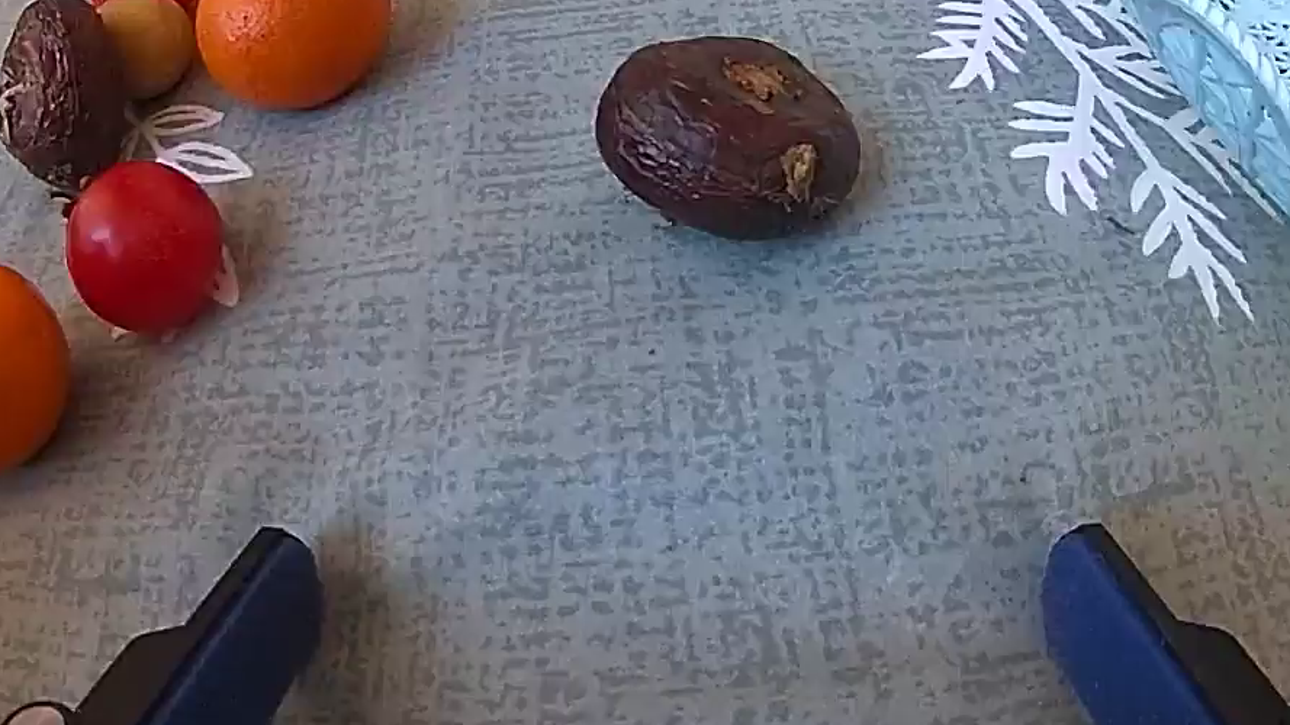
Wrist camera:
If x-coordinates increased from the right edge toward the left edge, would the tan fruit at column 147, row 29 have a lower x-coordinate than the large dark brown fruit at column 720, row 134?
no

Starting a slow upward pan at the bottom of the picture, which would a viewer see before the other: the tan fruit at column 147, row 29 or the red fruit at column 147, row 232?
the red fruit

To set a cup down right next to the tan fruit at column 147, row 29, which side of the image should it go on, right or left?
left

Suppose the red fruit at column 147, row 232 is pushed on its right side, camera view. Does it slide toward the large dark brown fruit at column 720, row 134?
no

